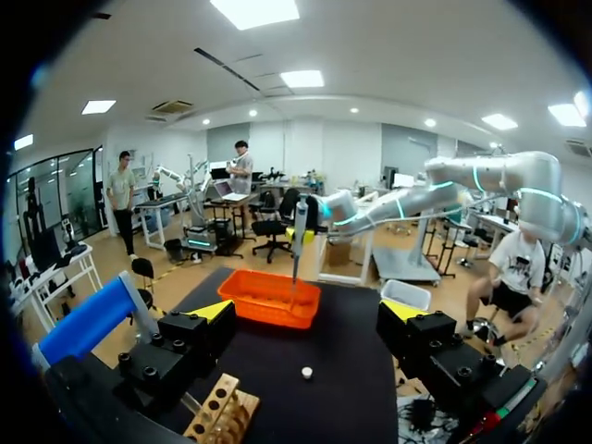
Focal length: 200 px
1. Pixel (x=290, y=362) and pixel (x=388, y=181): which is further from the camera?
pixel (x=388, y=181)
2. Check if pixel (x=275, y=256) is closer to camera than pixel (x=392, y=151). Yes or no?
yes
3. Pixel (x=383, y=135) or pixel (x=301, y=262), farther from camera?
pixel (x=383, y=135)
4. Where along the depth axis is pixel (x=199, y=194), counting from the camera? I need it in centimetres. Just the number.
268
